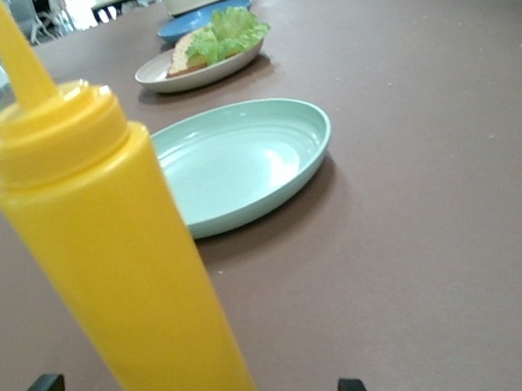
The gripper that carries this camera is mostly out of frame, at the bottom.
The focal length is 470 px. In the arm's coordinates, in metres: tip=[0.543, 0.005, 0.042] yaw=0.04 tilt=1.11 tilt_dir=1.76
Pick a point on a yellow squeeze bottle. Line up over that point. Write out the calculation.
Yellow squeeze bottle: pixel (120, 278)
Going straight down, the gripper lands at: (205, 388)
Offset right in the image ≈ -0.004 m
Offset up in the image ≈ -0.003 m
Image right, in the arm's axes = (cos(yaw), sin(yaw)) = (cos(0.04), sin(0.04)) = (0.999, 0.040)
Image up, in the arm's axes = (-sin(yaw), cos(yaw)) = (-0.040, 0.999)
Move = offset right × image right + offset up × image up = -0.004 × (0.999, 0.040) + (-0.003) × (-0.040, 0.999) = (-0.004, -0.003) m
Goal = tip + move = (0.543, 0.005) + (-0.004, -0.003) = (0.539, 0.002) m
Distance to move = √((-0.004)² + (-0.003)²) = 0.005 m
Lined up to begin with (within 0.02 m)? 0.005 < 0.02, so yes
